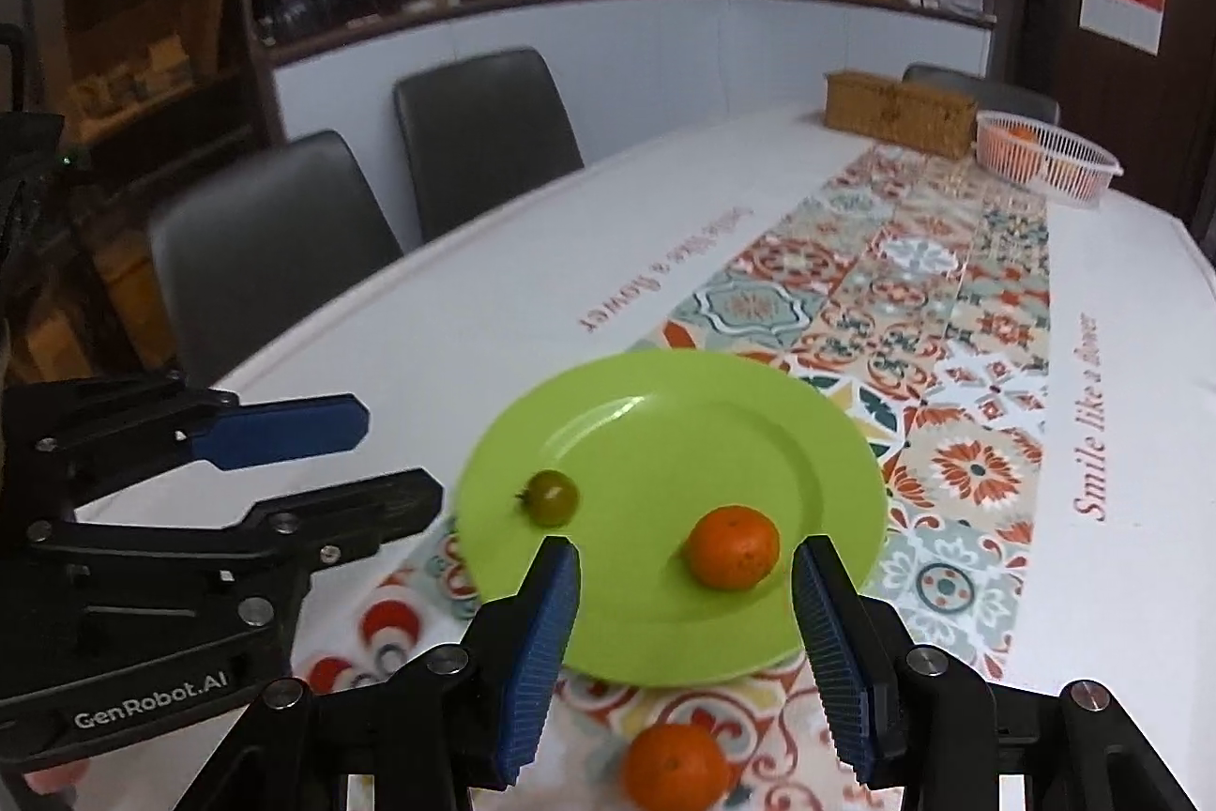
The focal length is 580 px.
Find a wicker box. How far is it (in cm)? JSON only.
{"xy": [898, 109], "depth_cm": 82.9}
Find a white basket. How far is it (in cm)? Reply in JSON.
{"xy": [1042, 150], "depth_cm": 67.6}
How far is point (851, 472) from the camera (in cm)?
29.8
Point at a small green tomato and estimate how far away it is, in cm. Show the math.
Pixel: (553, 496)
Edge pixels: (525, 484), (574, 514)
Size in the image = √((574 − 525)² + (514 − 484)²) = 57 px
True size ≈ 2.9 cm
Depth = focal length × true size / size in the image = 580 × 2.9 / 57 = 29.5 cm
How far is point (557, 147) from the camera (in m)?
1.12
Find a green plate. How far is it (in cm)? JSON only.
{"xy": [677, 424], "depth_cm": 34.4}
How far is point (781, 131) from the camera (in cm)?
88.7
